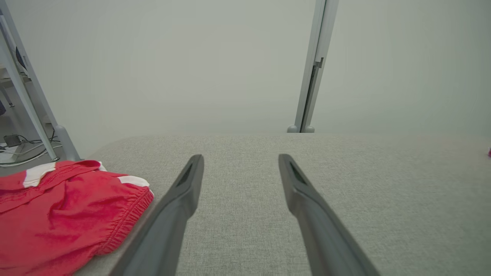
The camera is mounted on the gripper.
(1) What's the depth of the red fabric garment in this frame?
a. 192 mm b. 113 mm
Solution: a.
